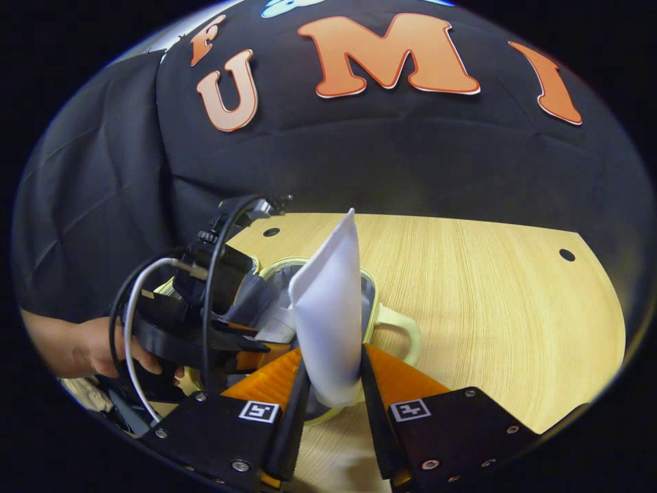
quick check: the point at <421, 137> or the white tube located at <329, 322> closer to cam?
white tube located at <329, 322>

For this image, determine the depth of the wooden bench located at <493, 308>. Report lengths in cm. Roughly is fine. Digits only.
29

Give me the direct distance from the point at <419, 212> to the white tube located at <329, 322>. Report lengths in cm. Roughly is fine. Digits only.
55

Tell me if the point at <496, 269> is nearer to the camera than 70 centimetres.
yep

